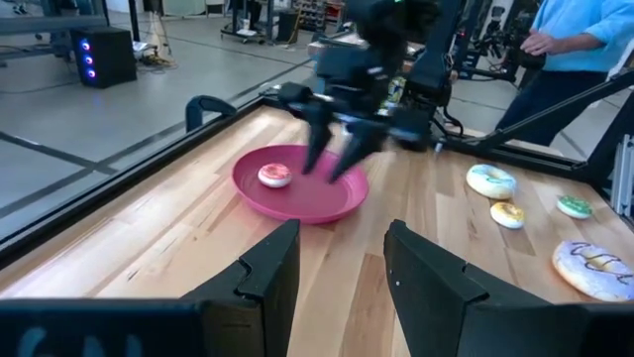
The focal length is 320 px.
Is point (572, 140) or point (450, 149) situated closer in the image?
point (450, 149)

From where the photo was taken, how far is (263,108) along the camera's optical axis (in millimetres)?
777

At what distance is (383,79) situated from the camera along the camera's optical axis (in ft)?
1.111

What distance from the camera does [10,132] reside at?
2302 mm

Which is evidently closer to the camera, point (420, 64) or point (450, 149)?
point (420, 64)

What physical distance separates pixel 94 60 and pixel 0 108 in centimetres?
89.7

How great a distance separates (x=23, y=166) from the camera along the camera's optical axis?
1.975m

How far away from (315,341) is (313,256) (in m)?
0.106

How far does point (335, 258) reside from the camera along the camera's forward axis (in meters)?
0.373

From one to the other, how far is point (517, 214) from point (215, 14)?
6202 mm

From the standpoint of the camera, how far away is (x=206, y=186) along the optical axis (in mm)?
461

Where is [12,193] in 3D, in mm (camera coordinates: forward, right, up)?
(1748, -1693, -66)

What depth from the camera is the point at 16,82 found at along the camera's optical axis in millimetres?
3096

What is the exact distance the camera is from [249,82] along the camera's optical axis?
4.189 m

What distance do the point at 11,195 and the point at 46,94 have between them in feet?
5.767

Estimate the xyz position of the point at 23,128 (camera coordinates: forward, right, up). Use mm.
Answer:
(2370, -2215, 398)

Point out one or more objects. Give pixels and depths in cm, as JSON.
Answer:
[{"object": "tiny pink donut", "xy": [274, 176], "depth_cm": 47.4}]

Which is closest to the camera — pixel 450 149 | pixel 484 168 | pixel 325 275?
pixel 325 275
